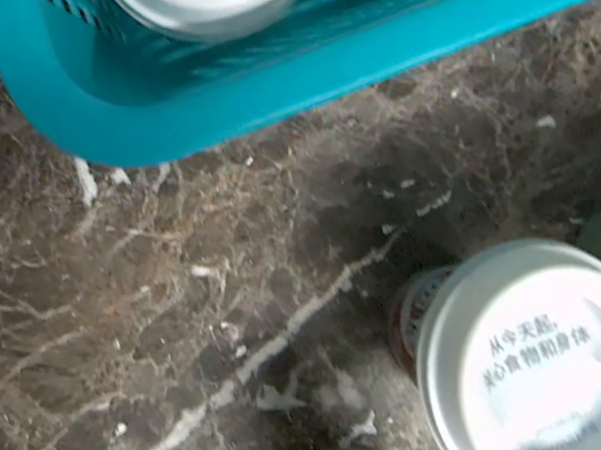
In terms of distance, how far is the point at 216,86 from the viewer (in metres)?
0.150

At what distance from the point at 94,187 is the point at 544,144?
187 mm

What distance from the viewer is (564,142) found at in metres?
0.281

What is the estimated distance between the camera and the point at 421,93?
0.268 metres

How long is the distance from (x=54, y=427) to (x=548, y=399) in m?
0.173

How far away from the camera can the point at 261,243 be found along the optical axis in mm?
256

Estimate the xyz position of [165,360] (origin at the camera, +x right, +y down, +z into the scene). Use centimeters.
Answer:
(-5.5, 4.9, 25.0)

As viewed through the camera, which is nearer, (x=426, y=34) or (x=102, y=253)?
(x=426, y=34)

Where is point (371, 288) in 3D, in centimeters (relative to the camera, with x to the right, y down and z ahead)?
(2.6, 2.2, 26.6)

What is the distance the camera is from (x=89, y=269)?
243 mm

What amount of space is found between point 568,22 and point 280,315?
0.554ft

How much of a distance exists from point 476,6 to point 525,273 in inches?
2.87

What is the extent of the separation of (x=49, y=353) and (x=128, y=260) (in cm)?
4.6

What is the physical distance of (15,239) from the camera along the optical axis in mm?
236

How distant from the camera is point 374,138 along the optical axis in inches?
10.41

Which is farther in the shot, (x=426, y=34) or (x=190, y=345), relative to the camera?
(x=190, y=345)

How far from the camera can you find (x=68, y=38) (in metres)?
0.157

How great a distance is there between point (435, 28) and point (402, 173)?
11.2 cm

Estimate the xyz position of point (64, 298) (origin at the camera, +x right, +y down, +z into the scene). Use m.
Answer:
(-0.094, 0.027, 0.241)

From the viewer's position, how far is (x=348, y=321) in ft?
0.867
